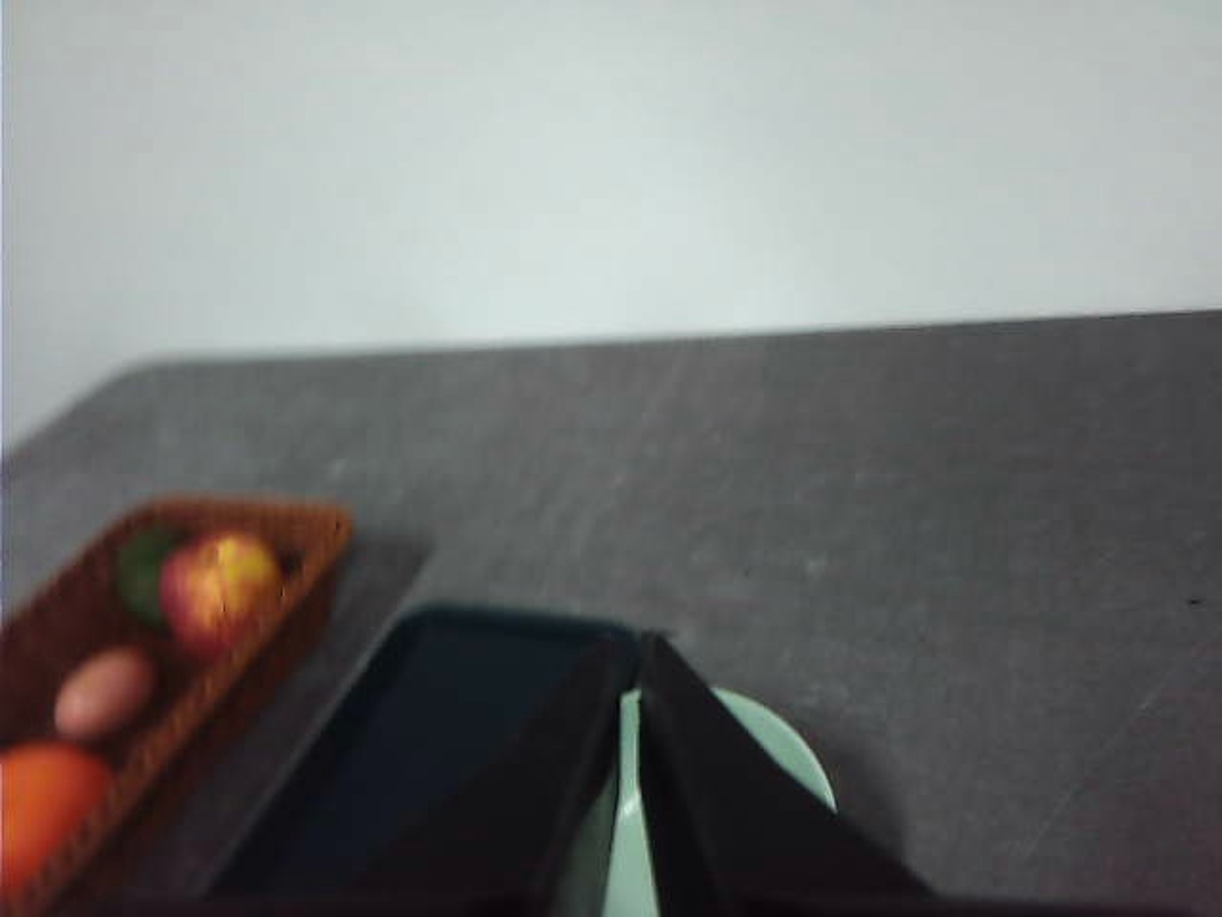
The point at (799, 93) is 7.6 inches above the work surface.
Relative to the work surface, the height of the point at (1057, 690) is 0.0 inches.
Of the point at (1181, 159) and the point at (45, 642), the point at (45, 642) is lower.
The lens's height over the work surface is 14.3 inches.
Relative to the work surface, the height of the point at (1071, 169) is 4.7 inches.
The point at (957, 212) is 3.8 inches above the work surface.
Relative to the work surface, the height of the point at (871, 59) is 8.2 inches.
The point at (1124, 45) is 7.7 inches above the work surface.
